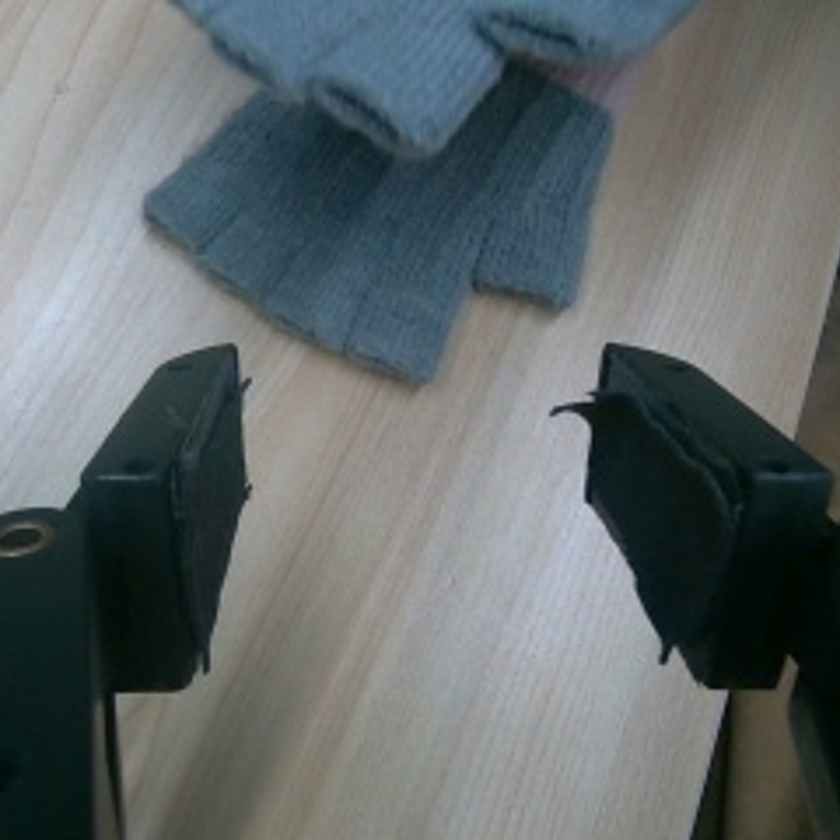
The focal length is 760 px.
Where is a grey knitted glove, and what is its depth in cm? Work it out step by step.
Pixel: (348, 236)
Edges: (195, 252), (585, 213)
Size in the image = sqrt((585 - 195)^2 + (252 - 213)^2) = 392 px
Actual size ≈ 11.4 cm
Depth = focal length * actual size / size in the image = 760 * 11.4 / 392 = 22.1 cm
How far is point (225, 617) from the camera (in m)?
0.18
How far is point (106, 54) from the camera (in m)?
0.23
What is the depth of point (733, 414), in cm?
8.9
